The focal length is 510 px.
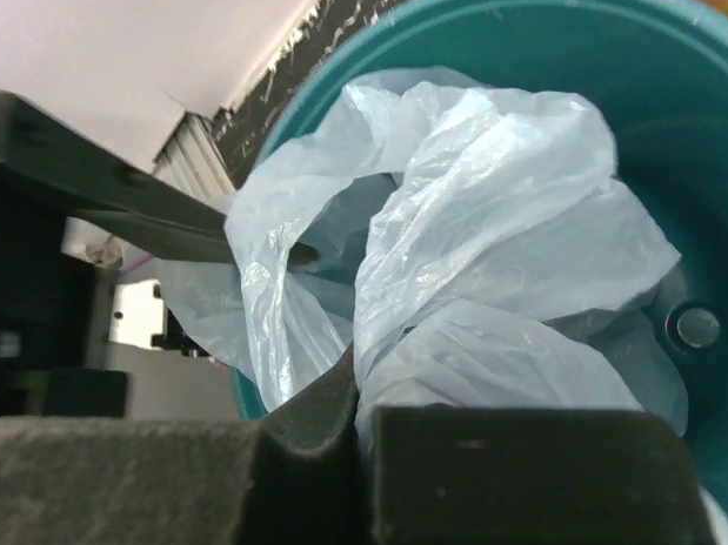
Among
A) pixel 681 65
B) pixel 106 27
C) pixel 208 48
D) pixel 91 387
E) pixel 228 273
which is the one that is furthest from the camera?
pixel 208 48

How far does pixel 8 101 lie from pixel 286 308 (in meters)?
0.10

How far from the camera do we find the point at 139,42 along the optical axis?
0.62 metres

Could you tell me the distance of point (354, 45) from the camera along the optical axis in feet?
0.72

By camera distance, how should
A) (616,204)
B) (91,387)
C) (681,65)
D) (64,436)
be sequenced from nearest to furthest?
(64,436) → (616,204) → (681,65) → (91,387)

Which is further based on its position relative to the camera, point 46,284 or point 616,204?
point 46,284

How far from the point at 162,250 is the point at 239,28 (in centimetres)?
55.1

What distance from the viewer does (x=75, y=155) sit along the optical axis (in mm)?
167

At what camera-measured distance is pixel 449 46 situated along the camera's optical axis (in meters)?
0.22

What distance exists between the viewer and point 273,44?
66.7 centimetres

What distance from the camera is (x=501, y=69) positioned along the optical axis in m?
0.22

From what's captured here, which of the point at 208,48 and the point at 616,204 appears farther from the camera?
the point at 208,48

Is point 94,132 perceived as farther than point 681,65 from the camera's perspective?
Yes

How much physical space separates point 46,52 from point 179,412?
45.8cm

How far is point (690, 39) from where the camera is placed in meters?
0.15

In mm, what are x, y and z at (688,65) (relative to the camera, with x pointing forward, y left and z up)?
(160, -108, 69)

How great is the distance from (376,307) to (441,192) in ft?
0.11

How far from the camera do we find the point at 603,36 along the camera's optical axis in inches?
7.10

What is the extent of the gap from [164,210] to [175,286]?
5.3 centimetres

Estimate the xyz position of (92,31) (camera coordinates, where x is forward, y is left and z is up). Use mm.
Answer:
(585, 298, 266)

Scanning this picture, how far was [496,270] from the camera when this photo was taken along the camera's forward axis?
4.71 inches

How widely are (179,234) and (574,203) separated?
13.8 centimetres

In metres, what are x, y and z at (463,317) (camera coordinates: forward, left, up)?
(0.101, -0.020, -0.009)
